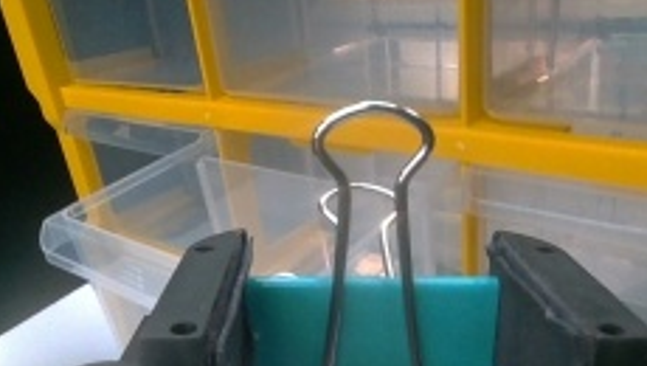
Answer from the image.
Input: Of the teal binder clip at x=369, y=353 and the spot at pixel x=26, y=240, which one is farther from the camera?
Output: the spot at pixel x=26, y=240
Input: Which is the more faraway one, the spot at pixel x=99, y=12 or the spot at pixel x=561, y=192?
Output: the spot at pixel x=99, y=12
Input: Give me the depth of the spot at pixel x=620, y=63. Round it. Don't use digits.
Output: eighteen centimetres
